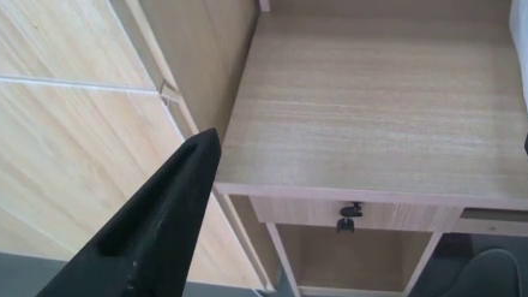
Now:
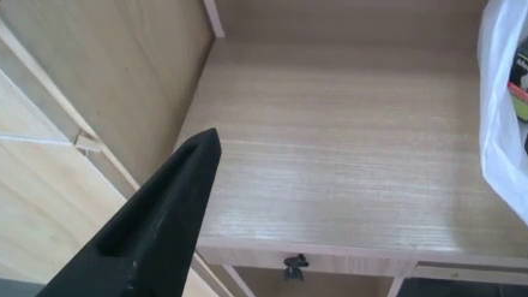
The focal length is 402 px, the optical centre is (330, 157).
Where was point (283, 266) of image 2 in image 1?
[336, 218]
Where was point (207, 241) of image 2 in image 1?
[265, 190]
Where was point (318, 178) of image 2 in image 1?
[370, 134]
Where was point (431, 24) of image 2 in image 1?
[462, 0]
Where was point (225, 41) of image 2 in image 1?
[270, 15]
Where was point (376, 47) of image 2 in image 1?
[412, 20]
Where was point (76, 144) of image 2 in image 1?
[161, 93]
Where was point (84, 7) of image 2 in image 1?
out of view
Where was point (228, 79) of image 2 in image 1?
[277, 49]
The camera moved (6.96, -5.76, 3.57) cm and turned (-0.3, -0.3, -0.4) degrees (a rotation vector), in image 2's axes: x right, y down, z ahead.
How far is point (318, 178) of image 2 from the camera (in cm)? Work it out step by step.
Same point in image 1: (370, 134)
Lens distortion: small
Without the rotation = (370, 134) rotated by (0.3, 0.3, 0.4) degrees = (372, 132)
Shift in x = 372 - 318 = 54 px
Pixels from centre = 372 - 330 = 42 px
Depth = (focal length × move right - pixels from centre × move ahead) / shift = (402 × 6.96 - 42 × 3.57) / 54 = (2797.92 - 149.94) / 54 = 2647.98 / 54 = 49.0 cm
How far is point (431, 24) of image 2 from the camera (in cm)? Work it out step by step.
Same point in image 1: (462, 0)
Lens distortion: small
Without the rotation = (462, 0) rotated by (0.3, 0.3, 0.4) degrees = (466, -2)
Shift in x = 466 - 431 = 35 px
Pixels from centre = 466 - 330 = 136 px
Depth = (focal length × move right - pixels from centre × move ahead) / shift = (402 × 6.96 - 136 × 3.57) / 35 = (2797.92 - 485.52) / 35 = 2312.4 / 35 = 66.1 cm
